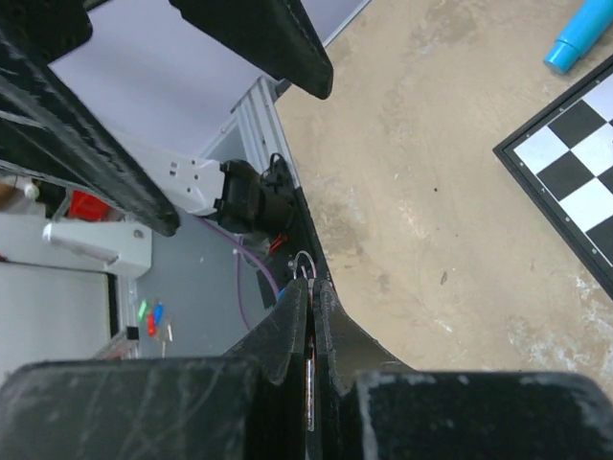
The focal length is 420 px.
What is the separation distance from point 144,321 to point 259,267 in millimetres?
368

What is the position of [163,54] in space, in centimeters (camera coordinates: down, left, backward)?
(-29.3, 23.9, -69.8)

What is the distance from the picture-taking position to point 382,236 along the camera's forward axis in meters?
0.523

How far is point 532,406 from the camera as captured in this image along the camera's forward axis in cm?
3.2

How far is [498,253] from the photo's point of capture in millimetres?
418

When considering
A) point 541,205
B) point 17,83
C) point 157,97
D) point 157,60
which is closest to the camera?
point 17,83

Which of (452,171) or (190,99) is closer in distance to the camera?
(452,171)

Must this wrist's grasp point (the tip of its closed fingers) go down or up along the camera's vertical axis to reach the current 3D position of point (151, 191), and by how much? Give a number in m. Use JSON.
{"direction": "up", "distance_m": 0.038}

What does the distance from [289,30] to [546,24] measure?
17.12 inches

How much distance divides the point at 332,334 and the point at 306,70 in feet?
0.282

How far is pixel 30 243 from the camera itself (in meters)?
2.732

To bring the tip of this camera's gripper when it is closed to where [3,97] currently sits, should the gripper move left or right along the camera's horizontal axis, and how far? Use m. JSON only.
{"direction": "left", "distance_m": 0.076}

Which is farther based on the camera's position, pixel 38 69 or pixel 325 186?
pixel 325 186

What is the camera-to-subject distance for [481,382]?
0.108 feet

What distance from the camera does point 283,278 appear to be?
610mm

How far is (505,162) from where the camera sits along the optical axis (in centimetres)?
41.4

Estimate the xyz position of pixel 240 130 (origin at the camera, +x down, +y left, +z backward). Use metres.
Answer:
(-0.188, 0.124, -0.795)

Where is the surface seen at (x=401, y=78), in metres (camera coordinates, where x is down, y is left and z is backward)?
(-0.204, -0.128, -0.558)

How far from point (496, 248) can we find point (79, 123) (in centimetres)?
41.1

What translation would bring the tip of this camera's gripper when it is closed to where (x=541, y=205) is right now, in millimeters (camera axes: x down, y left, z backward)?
(-51, -219, -234)

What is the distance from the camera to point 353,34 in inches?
25.48

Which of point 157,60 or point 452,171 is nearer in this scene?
point 452,171

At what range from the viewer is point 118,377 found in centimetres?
3.4

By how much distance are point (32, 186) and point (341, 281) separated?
1452 mm

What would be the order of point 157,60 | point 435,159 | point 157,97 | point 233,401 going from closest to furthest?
point 233,401 → point 435,159 → point 157,60 → point 157,97

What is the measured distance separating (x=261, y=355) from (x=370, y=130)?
1.742 ft

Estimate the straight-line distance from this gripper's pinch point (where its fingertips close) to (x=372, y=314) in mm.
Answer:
375
